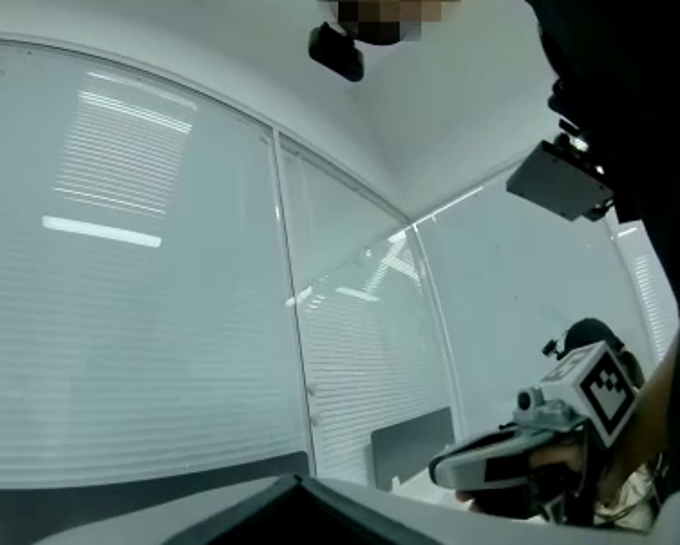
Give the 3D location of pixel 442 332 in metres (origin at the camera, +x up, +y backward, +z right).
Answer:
(-0.371, -1.758, 0.682)

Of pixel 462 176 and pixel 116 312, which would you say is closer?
pixel 116 312

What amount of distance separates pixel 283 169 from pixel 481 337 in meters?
1.47

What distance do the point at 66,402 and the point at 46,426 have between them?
60 mm

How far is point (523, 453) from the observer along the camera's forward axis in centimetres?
16.5

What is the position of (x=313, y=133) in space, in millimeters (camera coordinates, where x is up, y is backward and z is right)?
(830, -1604, -134)

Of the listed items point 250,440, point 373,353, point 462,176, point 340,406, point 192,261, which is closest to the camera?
point 250,440

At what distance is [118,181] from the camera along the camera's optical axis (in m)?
0.60

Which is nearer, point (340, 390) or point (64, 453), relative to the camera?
point (64, 453)

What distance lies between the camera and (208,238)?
74.4 cm

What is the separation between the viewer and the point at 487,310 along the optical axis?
65.13 inches

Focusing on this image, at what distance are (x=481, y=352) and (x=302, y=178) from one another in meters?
1.42

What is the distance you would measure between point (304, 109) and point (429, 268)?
1336 mm

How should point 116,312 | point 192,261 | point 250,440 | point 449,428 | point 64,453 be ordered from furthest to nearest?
point 449,428, point 192,261, point 250,440, point 116,312, point 64,453

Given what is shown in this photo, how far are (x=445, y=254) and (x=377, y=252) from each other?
2.264ft

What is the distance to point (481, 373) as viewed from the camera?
5.074 ft

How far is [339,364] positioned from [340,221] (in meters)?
0.73

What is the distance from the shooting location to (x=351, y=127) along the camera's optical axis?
83.60 inches

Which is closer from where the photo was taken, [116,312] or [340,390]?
[116,312]

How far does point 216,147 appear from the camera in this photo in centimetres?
94.4

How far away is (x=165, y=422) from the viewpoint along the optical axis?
1.428ft

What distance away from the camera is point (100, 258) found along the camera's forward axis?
48.9cm

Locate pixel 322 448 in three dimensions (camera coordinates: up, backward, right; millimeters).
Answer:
(-520, -702, -38)
